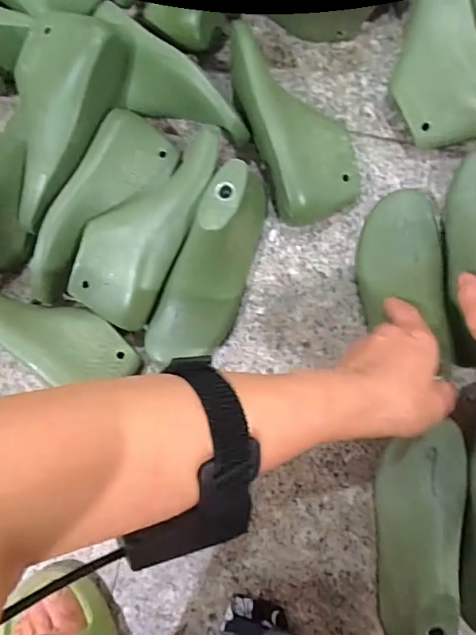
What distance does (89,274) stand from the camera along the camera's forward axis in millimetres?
427

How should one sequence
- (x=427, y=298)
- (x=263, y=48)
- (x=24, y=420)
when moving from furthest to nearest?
(x=263, y=48)
(x=427, y=298)
(x=24, y=420)

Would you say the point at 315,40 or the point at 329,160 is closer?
the point at 329,160

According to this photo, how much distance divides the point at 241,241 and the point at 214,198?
0.048 m

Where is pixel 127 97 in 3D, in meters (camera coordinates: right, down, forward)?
(-0.103, -0.205, 0.465)

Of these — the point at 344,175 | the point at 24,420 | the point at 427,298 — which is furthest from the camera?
the point at 344,175

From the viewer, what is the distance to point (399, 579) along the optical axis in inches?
15.25

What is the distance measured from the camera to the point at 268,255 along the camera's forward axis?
470 mm

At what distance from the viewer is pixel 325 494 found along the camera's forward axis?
0.444 metres

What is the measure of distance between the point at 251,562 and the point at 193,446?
28.6 centimetres

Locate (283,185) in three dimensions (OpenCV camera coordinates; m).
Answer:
(0.039, -0.113, 0.426)

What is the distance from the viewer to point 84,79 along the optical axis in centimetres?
43.1

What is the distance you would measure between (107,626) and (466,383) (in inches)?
15.11

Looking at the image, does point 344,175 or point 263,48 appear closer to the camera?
point 344,175

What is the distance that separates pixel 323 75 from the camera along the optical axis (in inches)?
18.96

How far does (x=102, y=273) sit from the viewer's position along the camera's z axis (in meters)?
0.426

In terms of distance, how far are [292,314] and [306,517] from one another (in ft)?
0.598

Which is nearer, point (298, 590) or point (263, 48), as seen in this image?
point (298, 590)

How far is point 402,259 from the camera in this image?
0.418 metres

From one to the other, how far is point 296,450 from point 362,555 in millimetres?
246

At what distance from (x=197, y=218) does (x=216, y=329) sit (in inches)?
4.02

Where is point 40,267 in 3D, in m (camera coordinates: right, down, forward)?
(-0.171, -0.043, 0.433)

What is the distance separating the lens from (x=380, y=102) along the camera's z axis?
0.473m
